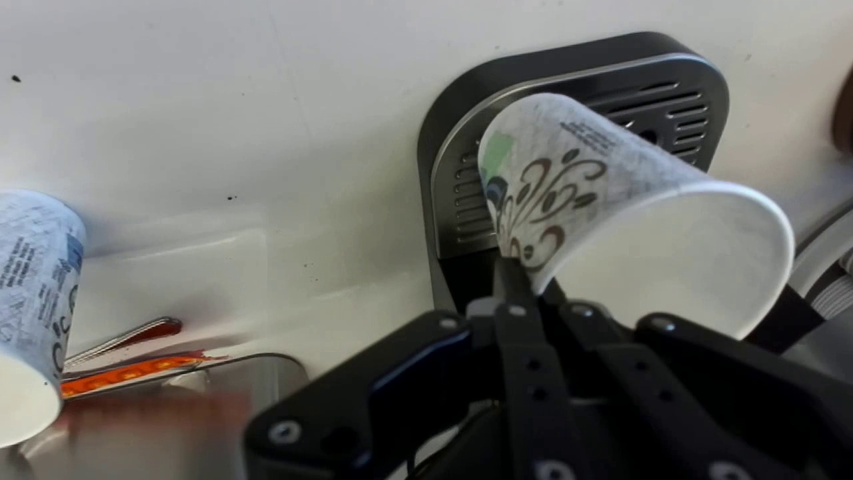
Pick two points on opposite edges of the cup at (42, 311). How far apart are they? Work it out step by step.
True size ~ 12.6 cm
Endpoints: (42, 195), (42, 429)
Size in the image = 429 - 195 = 234 px
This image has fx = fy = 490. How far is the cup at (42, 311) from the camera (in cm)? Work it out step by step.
Distance = focal length * true size / size in the image = 490 * 12.6 / 234 = 26.4 cm
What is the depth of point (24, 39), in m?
0.23
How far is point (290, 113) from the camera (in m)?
0.28
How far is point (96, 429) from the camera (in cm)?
38.9
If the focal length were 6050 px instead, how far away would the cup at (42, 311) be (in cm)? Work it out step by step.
Distance = focal length * true size / size in the image = 6050 * 12.6 / 234 = 325.8 cm
